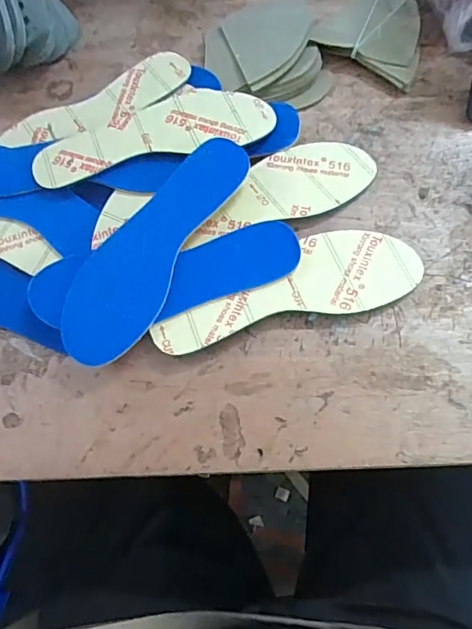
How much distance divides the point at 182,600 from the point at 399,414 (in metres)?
0.317

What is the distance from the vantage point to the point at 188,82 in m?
0.470

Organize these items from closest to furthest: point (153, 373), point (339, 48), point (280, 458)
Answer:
point (280, 458)
point (153, 373)
point (339, 48)

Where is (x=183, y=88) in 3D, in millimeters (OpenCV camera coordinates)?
(-50, -215, 466)

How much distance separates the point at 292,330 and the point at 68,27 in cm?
42.0

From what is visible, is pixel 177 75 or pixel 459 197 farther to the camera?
pixel 177 75

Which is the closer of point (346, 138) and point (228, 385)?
point (228, 385)

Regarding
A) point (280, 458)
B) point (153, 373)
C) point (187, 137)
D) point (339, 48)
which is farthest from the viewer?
point (339, 48)

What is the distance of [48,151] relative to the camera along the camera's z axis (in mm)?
440

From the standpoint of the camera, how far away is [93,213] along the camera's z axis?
1.375 feet

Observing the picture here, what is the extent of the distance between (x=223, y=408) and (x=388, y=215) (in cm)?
21.4

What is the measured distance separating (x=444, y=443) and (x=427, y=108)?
30.5 cm

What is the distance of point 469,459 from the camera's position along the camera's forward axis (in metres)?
0.336

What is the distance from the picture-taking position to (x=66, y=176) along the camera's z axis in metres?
0.425

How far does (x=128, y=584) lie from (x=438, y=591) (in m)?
0.283

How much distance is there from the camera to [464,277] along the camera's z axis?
0.387 meters

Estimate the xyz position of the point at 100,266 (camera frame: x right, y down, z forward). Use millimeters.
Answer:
(-109, -39, 396)

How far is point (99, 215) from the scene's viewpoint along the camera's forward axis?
0.419m

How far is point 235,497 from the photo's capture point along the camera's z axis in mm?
1002

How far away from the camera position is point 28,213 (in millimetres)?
426

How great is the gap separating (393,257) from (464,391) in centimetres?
11.6

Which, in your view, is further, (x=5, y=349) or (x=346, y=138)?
(x=346, y=138)

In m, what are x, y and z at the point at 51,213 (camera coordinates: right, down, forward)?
(-0.160, -0.088, 0.424)
